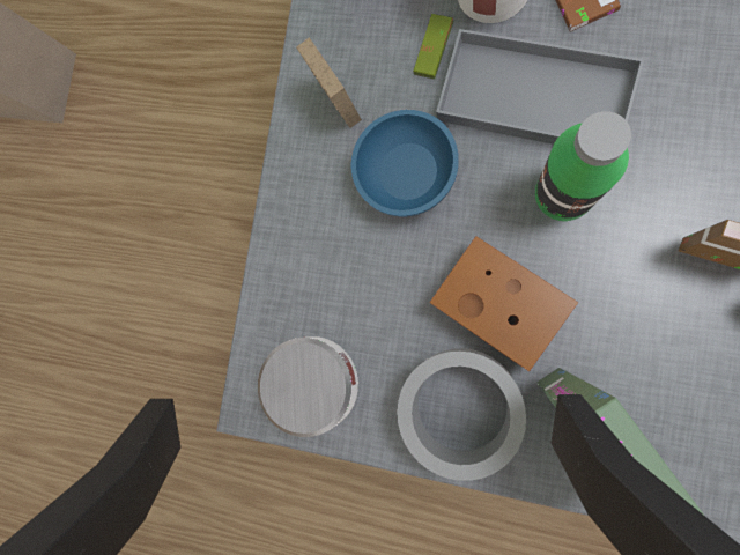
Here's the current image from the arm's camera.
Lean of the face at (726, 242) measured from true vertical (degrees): 1
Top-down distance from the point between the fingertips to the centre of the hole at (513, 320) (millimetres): 63
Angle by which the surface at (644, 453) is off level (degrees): 0
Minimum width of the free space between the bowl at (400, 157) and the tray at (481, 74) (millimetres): 11
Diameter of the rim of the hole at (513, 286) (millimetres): 12
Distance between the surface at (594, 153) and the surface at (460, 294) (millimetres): 155
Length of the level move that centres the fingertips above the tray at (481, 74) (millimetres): 240
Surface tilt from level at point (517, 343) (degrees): 0
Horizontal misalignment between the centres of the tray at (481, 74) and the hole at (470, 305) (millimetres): 195
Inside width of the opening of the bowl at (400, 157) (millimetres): 84
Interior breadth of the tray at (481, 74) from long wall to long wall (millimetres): 73
